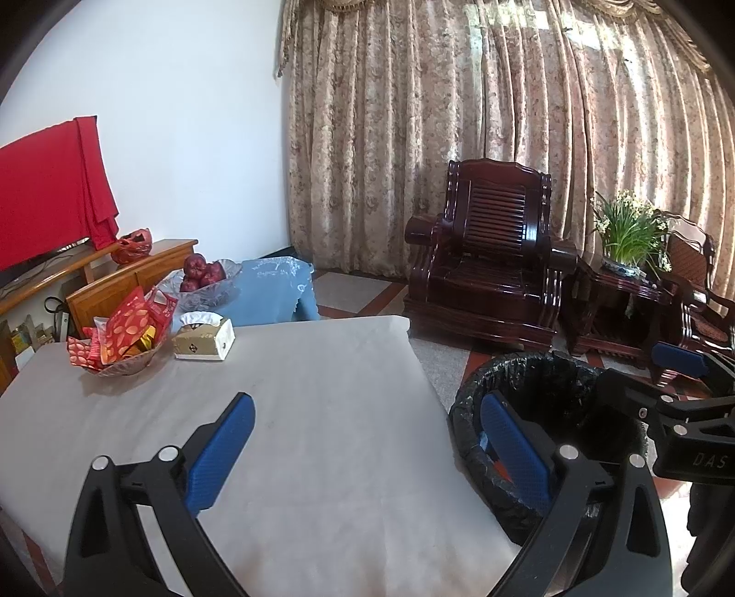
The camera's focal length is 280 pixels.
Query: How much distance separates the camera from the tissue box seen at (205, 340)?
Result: Measured from the camera, the tissue box seen at (205, 340) is 474 mm away.
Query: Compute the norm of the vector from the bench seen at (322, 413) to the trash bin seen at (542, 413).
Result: In the real scene, the bench seen at (322, 413) and the trash bin seen at (542, 413) are separated by 415 mm, point to point.
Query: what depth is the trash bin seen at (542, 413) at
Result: Along the camera's viewing axis, the trash bin seen at (542, 413) is 448 mm out.
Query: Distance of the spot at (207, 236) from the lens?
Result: The distance from the camera to the spot at (207, 236) is 1805 mm.
